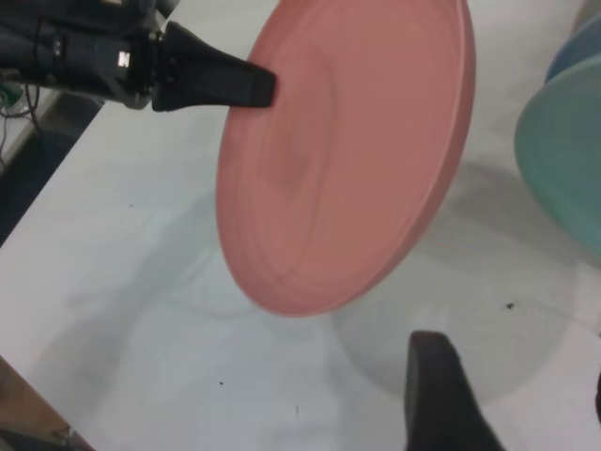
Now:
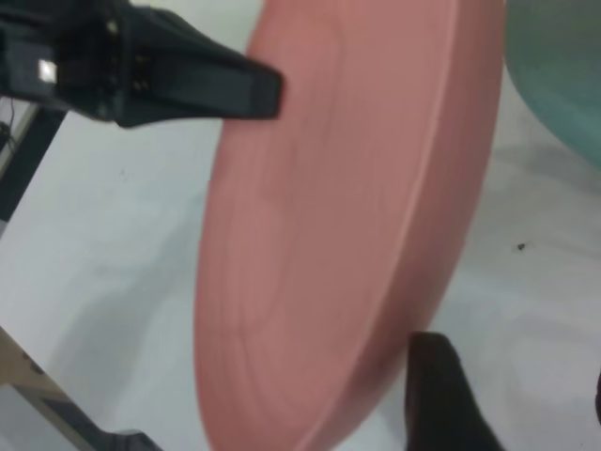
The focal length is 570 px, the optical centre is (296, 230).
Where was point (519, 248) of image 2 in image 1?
[508, 307]
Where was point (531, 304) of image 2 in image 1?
[516, 356]
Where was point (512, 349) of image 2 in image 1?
[499, 394]
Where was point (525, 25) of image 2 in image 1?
[537, 125]
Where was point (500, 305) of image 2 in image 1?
[489, 355]
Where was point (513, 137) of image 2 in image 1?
[505, 211]
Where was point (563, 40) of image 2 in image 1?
[565, 140]
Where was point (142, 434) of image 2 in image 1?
out of view
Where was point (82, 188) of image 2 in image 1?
[87, 217]
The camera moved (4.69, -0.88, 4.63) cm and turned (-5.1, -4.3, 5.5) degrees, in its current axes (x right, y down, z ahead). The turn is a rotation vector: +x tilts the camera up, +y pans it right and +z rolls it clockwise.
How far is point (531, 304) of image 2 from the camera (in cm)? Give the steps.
Match in image 1: (516, 356)
Lens distortion: small
With the camera's turn undone = (516, 356) rotated by (5.1, 4.3, -5.5) degrees = (572, 283)
Disparity in x = 572 − 531 = 41 px
Pixels from centre = 572 − 296 = 276 px
Depth = (focal length × move right − pixels from centre × move ahead) ÷ disparity = (570 × 4.69 − 276 × 4.63) ÷ 41 = (2673.3 − 1277.88) ÷ 41 = 1395.42 ÷ 41 = 34.0 cm
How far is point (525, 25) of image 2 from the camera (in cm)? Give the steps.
Match in image 1: (537, 125)
Lens distortion: small
With the camera's turn undone = (537, 125) rotated by (5.1, 4.3, -5.5) degrees = (581, 40)
Disparity in x = 581 − 525 = 56 px
Pixels from centre = 581 − 296 = 285 px
Depth = (focal length × move right − pixels from centre × move ahead) ÷ disparity = (570 × 4.69 − 285 × 4.63) ÷ 56 = (2673.3 − 1319.55) ÷ 56 = 1353.75 ÷ 56 = 24.2 cm
